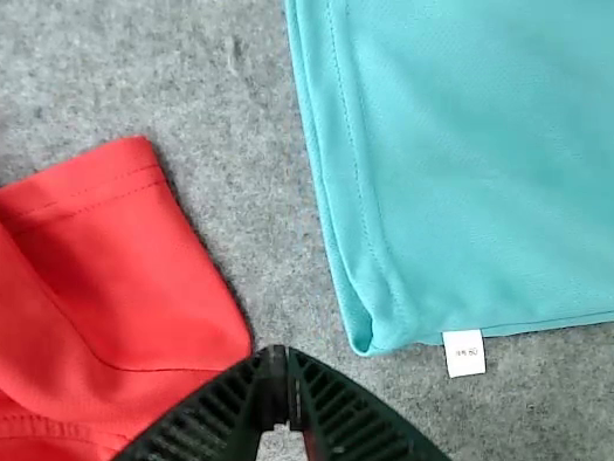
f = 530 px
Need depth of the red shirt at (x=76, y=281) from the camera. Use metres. around 0.204 metres
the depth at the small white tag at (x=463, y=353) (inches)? around 8.4 inches
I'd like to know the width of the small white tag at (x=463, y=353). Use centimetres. around 1.5 centimetres
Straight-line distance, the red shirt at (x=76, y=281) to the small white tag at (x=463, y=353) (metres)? around 0.153 metres
